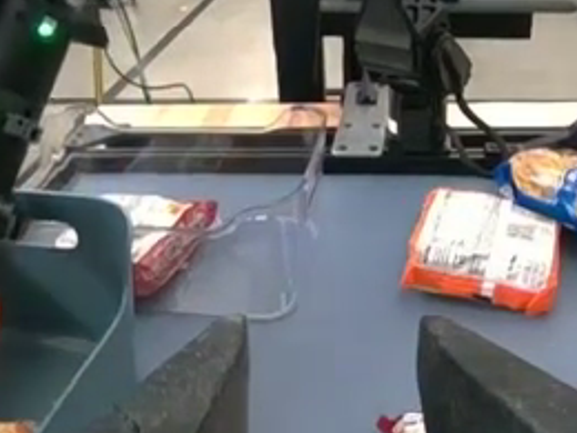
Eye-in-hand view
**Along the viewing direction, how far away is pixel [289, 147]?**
about 0.75 meters

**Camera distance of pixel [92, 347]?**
about 0.51 meters

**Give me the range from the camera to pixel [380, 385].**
about 0.46 meters

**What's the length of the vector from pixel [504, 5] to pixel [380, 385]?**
about 0.69 meters

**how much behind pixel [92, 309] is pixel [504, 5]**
about 0.47 meters

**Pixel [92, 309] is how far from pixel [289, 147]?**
about 0.32 meters

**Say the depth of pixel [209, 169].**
about 0.73 meters

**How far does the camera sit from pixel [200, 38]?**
about 3.62 meters

